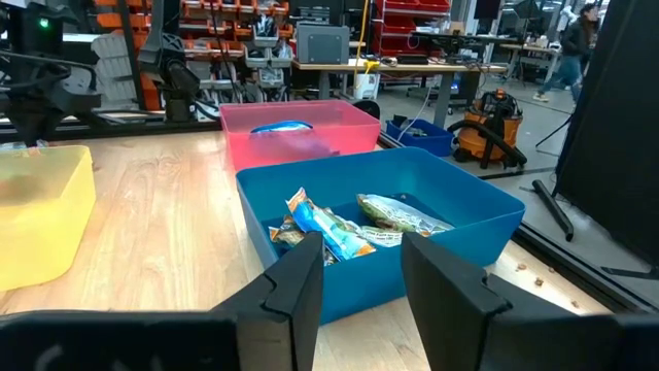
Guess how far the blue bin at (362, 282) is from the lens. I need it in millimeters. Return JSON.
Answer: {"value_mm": 252}
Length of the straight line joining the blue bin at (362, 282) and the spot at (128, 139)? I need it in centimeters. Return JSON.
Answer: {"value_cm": 56.8}
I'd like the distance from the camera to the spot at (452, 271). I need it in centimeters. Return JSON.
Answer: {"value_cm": 7.5}
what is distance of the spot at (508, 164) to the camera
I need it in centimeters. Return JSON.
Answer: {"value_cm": 235.5}
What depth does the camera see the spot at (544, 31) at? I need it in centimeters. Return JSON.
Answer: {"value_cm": 405.9}
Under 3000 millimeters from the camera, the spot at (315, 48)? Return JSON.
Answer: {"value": true}
